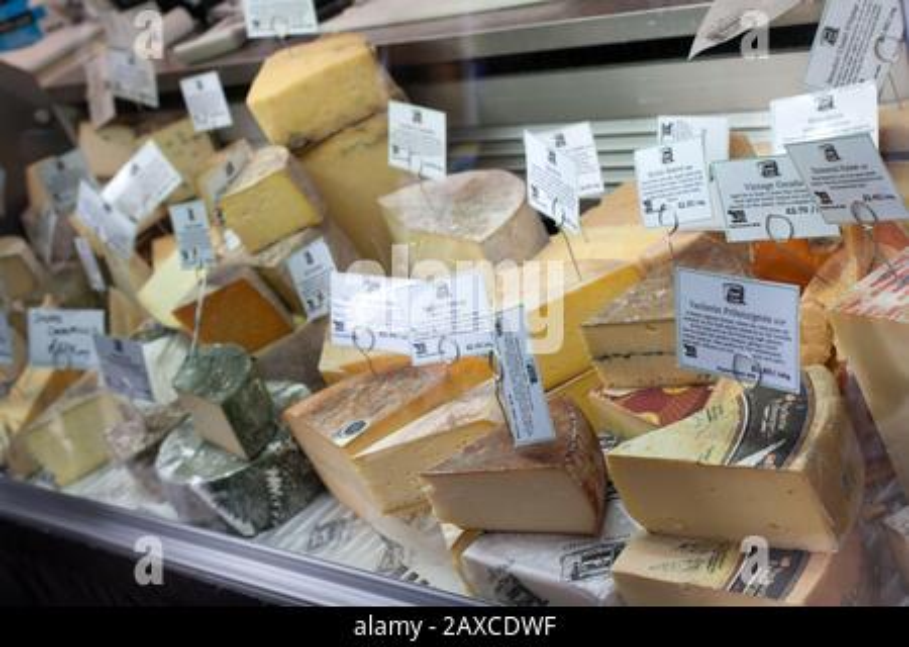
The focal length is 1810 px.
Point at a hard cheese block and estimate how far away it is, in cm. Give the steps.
Position in the image: (750, 470)
Edges: (617, 484), (861, 457)
Size in the image = √((861 − 617)² + (484 − 457)²) = 245 px
Physical size ≈ 15.1 cm
Depth = focal length × physical size / size in the image = 1810 × 15.1 / 245 = 111.6 cm
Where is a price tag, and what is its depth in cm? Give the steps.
Position in the image: (522, 381)
Edges: (506, 310), (534, 443)
Size in the image = √((534 − 506)² + (443 − 310)²) = 136 px
Physical size ≈ 9.1 cm
Depth = focal length × physical size / size in the image = 1810 × 9.1 / 136 = 121.1 cm
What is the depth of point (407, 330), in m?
1.350
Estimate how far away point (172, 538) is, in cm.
140.7
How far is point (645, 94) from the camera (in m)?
1.415
